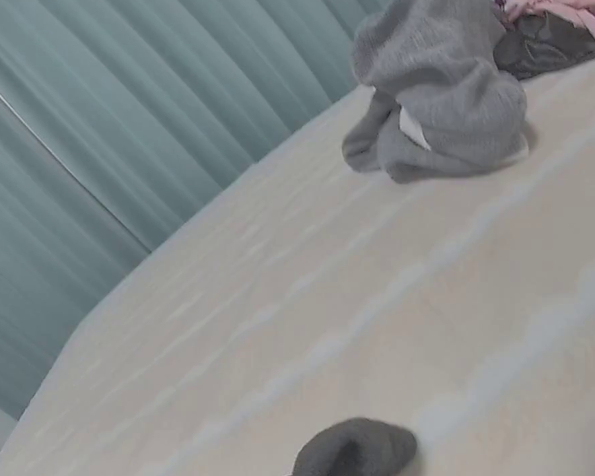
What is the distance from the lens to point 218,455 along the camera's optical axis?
0.507 feet

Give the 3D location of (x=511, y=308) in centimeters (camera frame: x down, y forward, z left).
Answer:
(2.4, 12.5, -8.6)

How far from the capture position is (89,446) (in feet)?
0.860

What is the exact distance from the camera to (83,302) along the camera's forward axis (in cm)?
153.0

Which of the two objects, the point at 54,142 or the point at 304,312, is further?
the point at 54,142

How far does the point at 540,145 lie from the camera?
8.11 inches

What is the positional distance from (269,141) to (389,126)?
1177mm

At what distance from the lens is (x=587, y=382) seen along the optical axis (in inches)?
3.26

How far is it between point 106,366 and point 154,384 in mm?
221

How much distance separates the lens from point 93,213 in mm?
1415

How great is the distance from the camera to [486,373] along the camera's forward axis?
10.9 centimetres

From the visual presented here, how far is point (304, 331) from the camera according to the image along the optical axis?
0.200m

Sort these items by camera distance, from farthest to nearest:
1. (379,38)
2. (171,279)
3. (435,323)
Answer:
1. (171,279)
2. (379,38)
3. (435,323)

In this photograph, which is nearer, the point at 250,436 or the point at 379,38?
the point at 250,436

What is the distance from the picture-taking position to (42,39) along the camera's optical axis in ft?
3.812

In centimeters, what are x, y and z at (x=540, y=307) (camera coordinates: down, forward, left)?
(2.2, 11.6, -9.3)

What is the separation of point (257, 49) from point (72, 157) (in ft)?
2.829

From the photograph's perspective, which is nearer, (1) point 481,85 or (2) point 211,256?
(1) point 481,85

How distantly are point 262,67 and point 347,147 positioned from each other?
112.9cm

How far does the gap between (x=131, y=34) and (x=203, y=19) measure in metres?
0.280

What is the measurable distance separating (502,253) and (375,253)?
0.278 feet

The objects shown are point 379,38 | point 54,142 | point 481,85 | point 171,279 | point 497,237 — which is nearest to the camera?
point 497,237

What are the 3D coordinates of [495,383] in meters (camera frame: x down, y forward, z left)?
(0.047, 0.103, -0.069)
